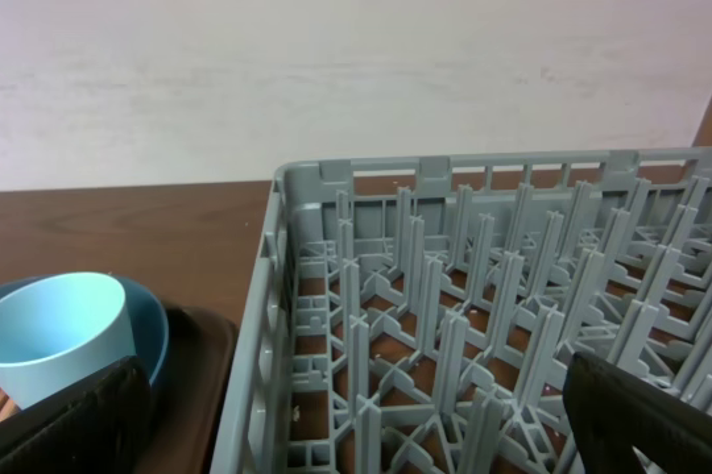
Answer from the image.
1. Looking at this frame, how far are the fingertips from the blue plate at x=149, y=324?
Options: 15.4 cm | 25.0 cm
25.0 cm
2. How far do I shift left or right to line up with the light blue cup?
Options: left by 18.9 cm | right by 18.9 cm
left by 18.9 cm
3. How far does the arm still need to advance before the fingertips are even with the light blue cup?
Options: 14.6 cm | 8.1 cm | 26.1 cm
14.6 cm
